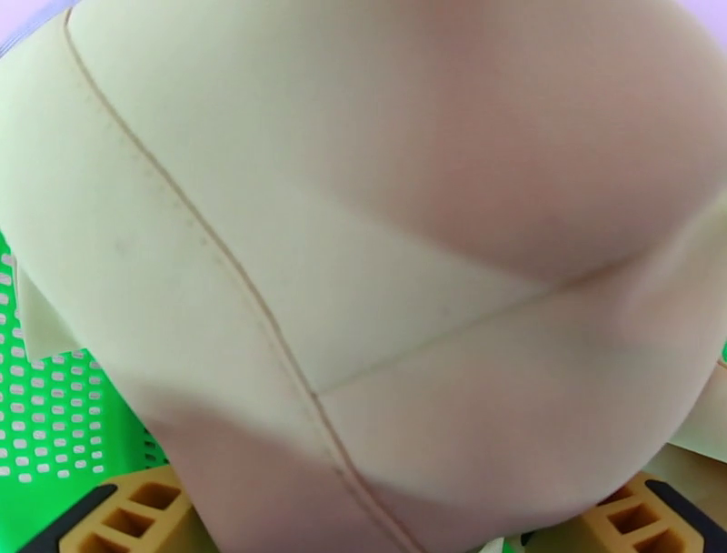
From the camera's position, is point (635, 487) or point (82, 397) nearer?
point (635, 487)

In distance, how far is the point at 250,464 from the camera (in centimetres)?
8.3

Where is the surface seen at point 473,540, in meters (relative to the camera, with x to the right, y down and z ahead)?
(0.024, 0.063, 0.077)

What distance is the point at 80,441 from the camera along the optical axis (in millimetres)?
117

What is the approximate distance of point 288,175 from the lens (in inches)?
4.01

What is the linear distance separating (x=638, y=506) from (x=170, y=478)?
104 millimetres

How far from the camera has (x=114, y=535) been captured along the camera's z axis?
45 millimetres

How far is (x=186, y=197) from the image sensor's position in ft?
0.34

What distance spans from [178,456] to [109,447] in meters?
0.09

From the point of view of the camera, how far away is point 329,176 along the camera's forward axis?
0.10m

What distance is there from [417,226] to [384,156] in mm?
21

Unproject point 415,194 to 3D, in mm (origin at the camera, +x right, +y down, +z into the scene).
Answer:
(10, -25, 101)

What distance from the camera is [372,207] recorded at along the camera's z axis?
0.10 meters

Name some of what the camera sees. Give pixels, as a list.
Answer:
- tan-beige soft cloth (363,274)
- bright green mesh basket (54,409)

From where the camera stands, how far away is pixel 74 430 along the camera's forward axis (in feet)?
0.38
